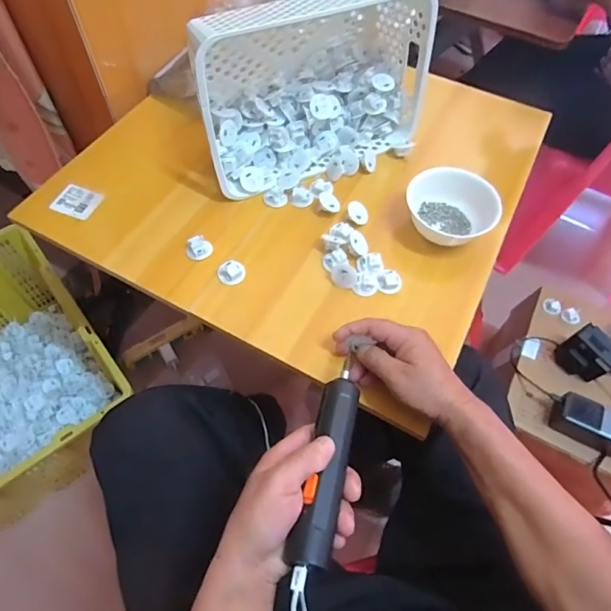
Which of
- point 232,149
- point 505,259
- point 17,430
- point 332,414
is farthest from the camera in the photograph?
point 505,259

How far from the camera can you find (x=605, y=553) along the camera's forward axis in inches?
13.12

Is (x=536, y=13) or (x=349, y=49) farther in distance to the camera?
(x=536, y=13)

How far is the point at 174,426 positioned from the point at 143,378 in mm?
563

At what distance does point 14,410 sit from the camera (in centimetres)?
83.1

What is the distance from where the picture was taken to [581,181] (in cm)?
92.6

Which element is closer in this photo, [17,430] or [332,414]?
[332,414]

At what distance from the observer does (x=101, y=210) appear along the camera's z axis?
589mm

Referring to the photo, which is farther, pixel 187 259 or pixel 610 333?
pixel 610 333

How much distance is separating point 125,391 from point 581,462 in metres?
0.760

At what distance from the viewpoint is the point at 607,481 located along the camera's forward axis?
2.375 feet

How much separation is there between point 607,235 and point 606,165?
45.5cm

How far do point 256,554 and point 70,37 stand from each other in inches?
26.58

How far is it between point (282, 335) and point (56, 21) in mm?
525

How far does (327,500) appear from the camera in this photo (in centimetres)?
35.0

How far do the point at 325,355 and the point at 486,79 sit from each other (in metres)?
1.106

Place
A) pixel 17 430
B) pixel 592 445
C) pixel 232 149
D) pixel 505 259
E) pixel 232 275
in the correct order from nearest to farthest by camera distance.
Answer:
pixel 232 275
pixel 232 149
pixel 592 445
pixel 17 430
pixel 505 259

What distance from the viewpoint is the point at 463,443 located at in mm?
402

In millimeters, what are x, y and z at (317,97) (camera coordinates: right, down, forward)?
(17, -281, 589)

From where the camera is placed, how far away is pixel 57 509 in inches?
33.20

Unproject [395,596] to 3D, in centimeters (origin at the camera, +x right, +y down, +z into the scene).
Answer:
(8.9, 28.8, 43.8)

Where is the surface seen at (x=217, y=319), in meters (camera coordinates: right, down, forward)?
(-0.104, 0.016, 0.512)

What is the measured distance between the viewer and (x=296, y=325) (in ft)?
1.669
